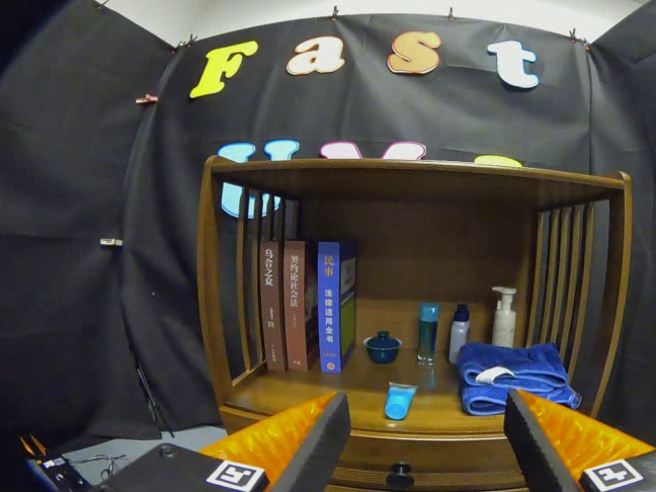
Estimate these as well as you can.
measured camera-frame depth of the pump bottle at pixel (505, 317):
0.556m.
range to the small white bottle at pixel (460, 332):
0.581m.
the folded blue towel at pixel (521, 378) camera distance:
0.380m.
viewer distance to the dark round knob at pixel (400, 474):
0.321m.
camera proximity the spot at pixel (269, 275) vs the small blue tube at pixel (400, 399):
The small blue tube at pixel (400, 399).
